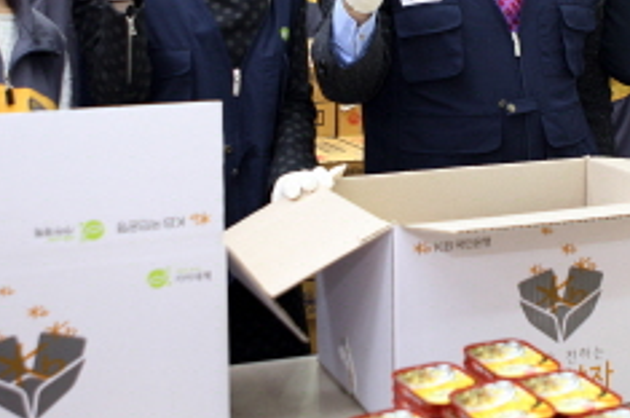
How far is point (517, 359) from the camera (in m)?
1.10
